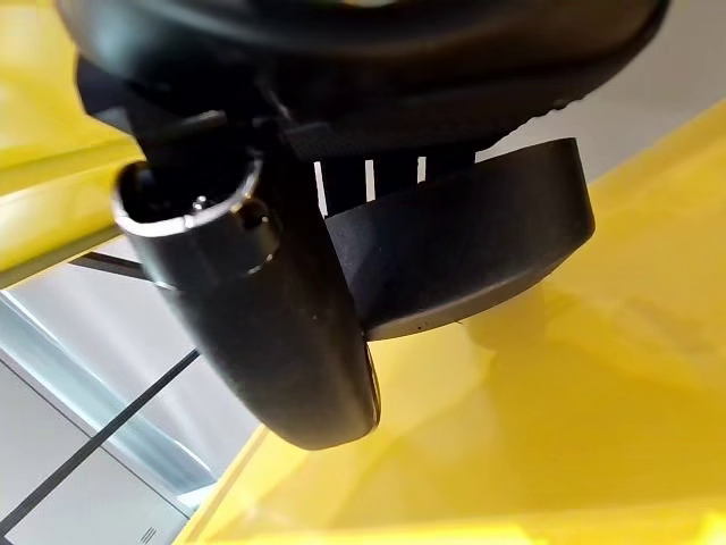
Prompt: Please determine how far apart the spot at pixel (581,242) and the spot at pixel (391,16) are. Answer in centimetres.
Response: roughly 7.0 centimeters

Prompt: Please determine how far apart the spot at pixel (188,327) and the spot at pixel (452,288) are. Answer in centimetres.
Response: roughly 5.6 centimeters

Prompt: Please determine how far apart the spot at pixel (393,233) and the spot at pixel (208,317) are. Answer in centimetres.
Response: roughly 4.4 centimeters

